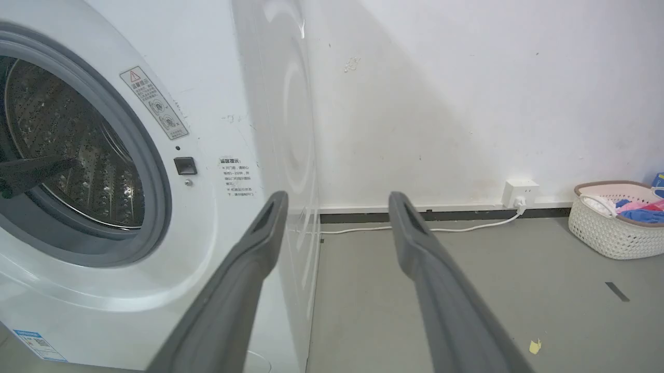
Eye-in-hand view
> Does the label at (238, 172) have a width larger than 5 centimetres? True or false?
False.
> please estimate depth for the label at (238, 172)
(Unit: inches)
11.0
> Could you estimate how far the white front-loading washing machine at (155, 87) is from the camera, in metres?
0.262
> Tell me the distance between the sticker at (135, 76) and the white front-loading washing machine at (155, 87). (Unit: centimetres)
2.3
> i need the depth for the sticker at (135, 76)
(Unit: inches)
10.2
